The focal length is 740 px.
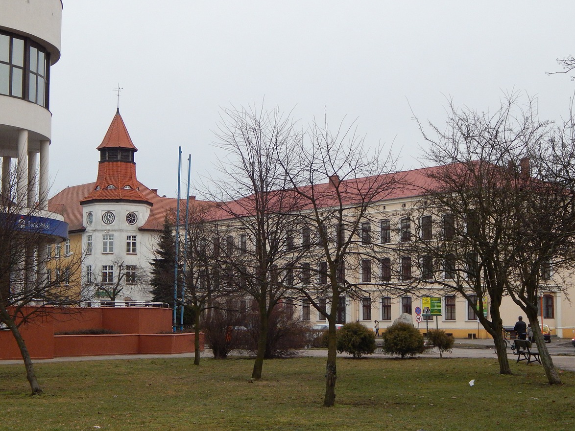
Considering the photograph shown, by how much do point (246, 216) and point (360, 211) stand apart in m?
4.76

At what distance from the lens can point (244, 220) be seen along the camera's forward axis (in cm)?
1853

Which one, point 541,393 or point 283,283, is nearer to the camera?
point 541,393

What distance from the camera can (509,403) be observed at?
1410 centimetres

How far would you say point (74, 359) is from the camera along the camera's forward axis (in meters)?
29.6

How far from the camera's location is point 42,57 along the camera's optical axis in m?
32.2

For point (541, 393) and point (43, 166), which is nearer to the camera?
point (541, 393)

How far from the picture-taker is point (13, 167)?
2618 cm

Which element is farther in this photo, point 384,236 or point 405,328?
point 405,328

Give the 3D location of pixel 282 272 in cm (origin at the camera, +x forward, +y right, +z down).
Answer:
(1724, -12, 133)

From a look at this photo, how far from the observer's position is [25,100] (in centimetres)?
3100

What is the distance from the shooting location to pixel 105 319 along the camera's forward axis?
112 ft

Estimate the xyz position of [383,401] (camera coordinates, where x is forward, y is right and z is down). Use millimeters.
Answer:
(14661, 1901, 3695)

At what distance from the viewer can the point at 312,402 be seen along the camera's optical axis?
14.3 m

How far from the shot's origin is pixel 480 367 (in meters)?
23.4

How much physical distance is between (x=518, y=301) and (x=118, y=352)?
803 inches

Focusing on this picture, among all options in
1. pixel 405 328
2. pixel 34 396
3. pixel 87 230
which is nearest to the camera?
pixel 34 396

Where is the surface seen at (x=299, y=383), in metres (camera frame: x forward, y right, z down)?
(18.67, 0.30, 4.24)

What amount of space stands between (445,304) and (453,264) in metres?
42.7

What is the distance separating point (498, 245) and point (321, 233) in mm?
4283

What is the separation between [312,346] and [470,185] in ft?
70.0

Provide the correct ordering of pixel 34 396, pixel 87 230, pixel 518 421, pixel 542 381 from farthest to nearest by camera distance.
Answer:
1. pixel 87 230
2. pixel 542 381
3. pixel 34 396
4. pixel 518 421

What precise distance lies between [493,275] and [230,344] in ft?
46.2
